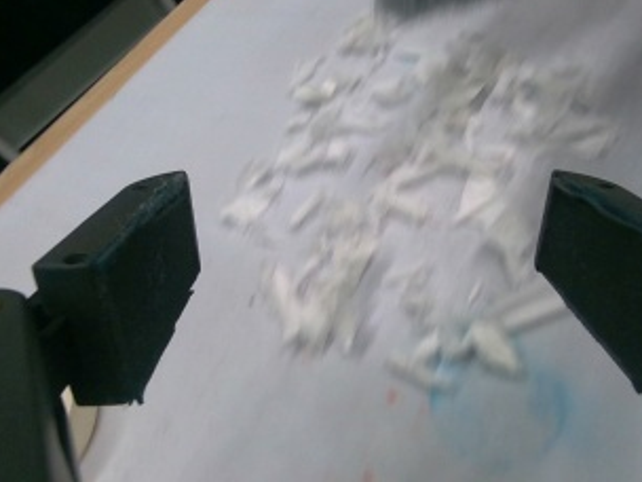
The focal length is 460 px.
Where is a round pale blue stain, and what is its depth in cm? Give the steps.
Location: (497, 419)
Edges: (433, 419), (564, 419)
Apparent size = 564 - 433 = 131 px
Actual size ≈ 4.3 cm
Depth = focal length × actual size / apparent size = 460 × 4.3 / 131 = 15.1 cm
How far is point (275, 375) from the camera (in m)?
0.192
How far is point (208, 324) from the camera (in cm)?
22.0
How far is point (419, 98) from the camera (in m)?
0.264
